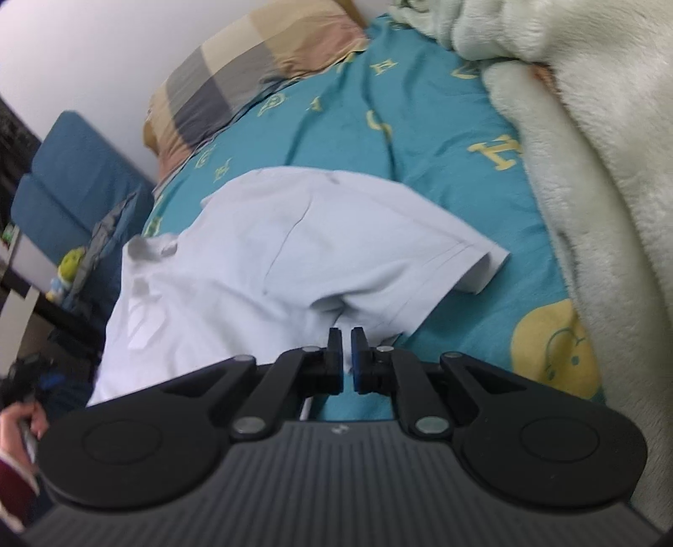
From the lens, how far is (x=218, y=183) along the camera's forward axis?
19.88 inches

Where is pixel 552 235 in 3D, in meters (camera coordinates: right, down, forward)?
(0.131, -0.016, 0.162)

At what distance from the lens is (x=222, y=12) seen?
2.470 ft

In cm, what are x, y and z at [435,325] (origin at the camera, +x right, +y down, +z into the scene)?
(6.1, 4.2, 19.3)

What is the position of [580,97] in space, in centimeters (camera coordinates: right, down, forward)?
(9.3, -6.4, 8.3)

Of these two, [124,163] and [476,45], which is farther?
[124,163]

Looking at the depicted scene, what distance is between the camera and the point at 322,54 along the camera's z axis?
650mm

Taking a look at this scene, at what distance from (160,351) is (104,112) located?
117.9 centimetres

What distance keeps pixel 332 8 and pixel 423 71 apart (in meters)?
0.541

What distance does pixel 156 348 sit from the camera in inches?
11.24

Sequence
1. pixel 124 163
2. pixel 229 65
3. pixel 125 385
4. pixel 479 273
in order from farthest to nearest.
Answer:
pixel 124 163
pixel 229 65
pixel 125 385
pixel 479 273

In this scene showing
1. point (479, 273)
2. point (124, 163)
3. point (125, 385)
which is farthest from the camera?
point (124, 163)

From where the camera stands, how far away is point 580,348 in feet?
0.454

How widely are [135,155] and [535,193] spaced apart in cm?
137.1

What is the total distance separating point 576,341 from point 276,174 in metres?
0.347

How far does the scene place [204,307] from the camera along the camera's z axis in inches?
10.14

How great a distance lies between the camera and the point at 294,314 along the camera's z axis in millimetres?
198

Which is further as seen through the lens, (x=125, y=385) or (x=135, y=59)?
(x=135, y=59)

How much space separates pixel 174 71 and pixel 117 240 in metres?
0.577

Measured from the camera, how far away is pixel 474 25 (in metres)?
0.162

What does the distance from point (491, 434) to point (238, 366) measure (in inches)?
2.71

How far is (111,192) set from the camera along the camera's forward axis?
3.407 feet

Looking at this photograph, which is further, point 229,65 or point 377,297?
point 229,65
